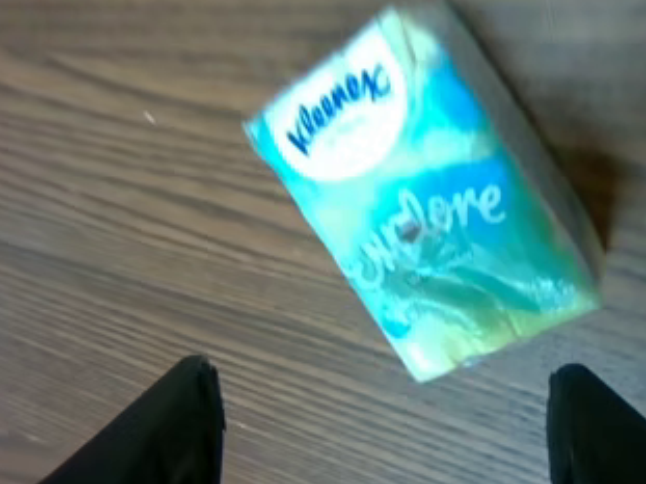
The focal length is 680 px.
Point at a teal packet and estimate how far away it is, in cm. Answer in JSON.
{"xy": [395, 138], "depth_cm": 14.1}
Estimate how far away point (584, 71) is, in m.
0.150
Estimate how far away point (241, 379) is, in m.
0.216
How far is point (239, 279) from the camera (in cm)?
20.5
